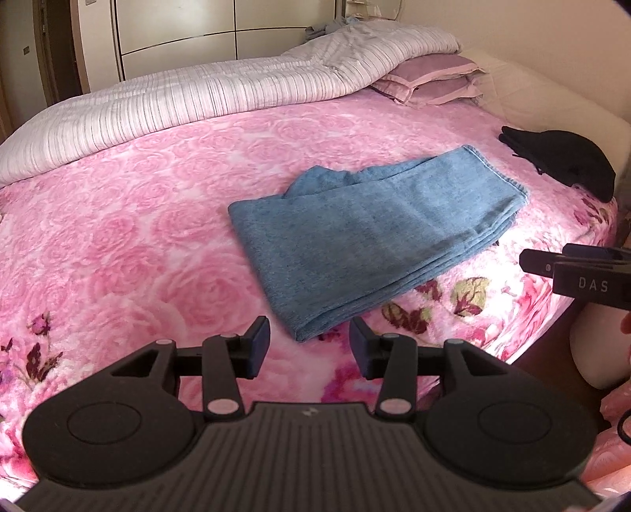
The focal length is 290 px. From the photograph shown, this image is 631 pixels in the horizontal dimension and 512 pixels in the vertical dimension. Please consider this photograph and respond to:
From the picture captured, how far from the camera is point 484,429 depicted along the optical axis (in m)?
0.05

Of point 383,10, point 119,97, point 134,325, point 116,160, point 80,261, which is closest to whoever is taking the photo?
point 134,325

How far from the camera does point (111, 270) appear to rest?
338mm

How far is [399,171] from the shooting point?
0.47m

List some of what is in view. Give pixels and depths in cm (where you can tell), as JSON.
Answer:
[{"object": "striped quilt", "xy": [189, 102], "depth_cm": 69.7}, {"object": "black garment", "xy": [564, 157]}, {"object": "pink rose-patterned blanket", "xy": [118, 220], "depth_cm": 42.5}]

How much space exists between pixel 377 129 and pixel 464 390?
0.76 metres

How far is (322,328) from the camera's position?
275 millimetres

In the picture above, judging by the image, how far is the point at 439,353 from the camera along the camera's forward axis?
0.290 feet

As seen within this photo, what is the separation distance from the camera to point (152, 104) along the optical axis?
66.1 centimetres

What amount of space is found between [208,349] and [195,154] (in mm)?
607

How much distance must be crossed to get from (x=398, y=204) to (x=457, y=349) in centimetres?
35.9

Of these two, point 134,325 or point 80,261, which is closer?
point 134,325

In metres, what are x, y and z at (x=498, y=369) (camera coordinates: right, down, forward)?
(0.056, 0.035, 0.069)

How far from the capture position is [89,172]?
563 millimetres

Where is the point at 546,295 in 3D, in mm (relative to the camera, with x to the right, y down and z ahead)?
(359, 65, 338)

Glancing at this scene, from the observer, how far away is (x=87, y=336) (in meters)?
0.26

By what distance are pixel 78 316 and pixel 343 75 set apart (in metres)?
0.97

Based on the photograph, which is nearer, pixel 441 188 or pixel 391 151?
pixel 441 188
